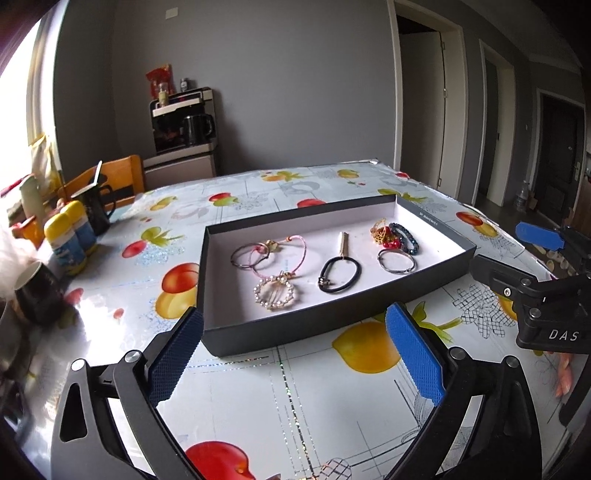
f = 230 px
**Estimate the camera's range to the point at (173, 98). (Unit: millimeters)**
around 986 mm

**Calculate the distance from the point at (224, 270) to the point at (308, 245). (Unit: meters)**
around 0.112 m

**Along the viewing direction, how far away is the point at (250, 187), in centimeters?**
around 53.1 cm

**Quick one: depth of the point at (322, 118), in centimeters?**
around 133.1 cm

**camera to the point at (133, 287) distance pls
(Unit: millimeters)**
around 244 mm

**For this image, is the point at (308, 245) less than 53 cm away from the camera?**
yes

